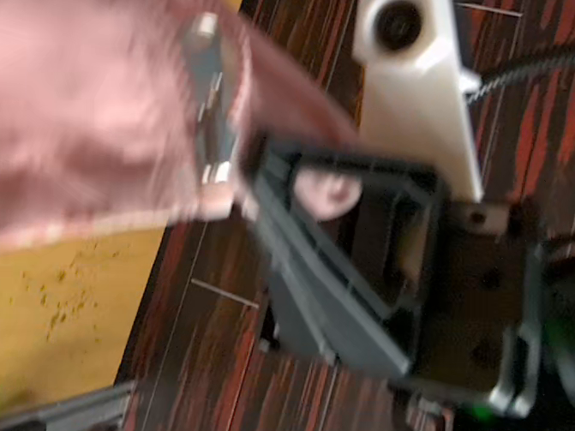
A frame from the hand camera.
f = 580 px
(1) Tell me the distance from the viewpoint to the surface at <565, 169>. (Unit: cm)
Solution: 74.1 cm.
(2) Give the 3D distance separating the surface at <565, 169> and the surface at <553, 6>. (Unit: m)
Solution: 0.207 m.
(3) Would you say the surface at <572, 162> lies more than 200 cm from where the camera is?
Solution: No.
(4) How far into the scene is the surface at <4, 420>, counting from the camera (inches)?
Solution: 21.4 in.
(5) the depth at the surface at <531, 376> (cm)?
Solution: 19.0 cm.
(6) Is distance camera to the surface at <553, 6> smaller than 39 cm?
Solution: No.
